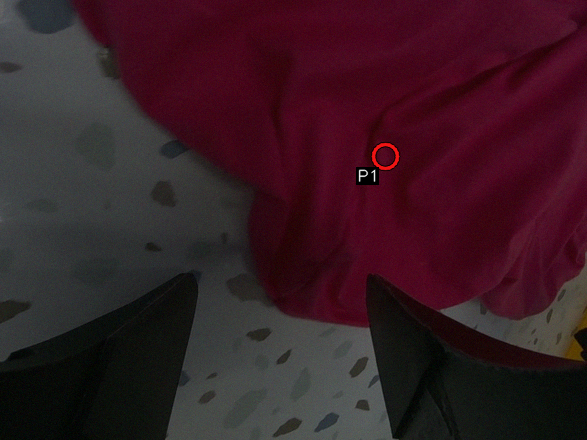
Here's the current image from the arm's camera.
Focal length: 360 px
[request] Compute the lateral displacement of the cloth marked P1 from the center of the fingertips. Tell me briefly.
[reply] Roughly 4.6 centimetres to the right for the cloth marked P1.
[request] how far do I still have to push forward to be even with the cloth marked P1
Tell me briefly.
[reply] Something like 4.6 centimetres.
